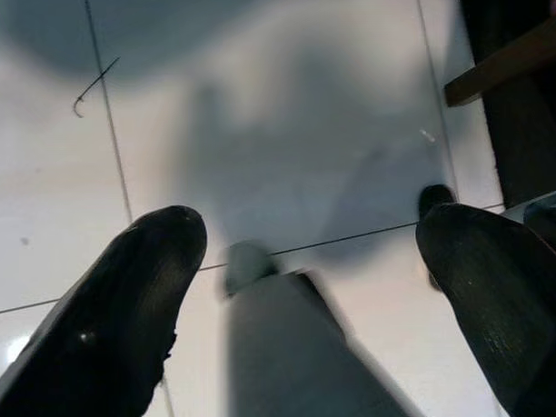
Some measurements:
- how far is the point at 70,303 from the point at 501,155 in real life
1. 50.0 cm
2. 75.7 cm
3. 33.0 cm
- 2
- Could you figure out which of the point at 480,173 and the point at 454,301 is farther away?
1. the point at 480,173
2. the point at 454,301
- 1
- Say which is nearer to the lens: the point at 115,161 or the point at 70,303.
1. the point at 70,303
2. the point at 115,161
- 1
- How far is the point at 480,173 to the point at 115,161?
1. 133.8 cm
2. 13.2 cm
3. 61.8 cm
4. 28.6 cm
- 3
- Find the depth of the point at 467,249.
1. 13.7 cm
2. 8.1 cm
- 2
- Say which is nearer to the lens: the point at 138,236 or the point at 501,155.
1. the point at 501,155
2. the point at 138,236
- 2
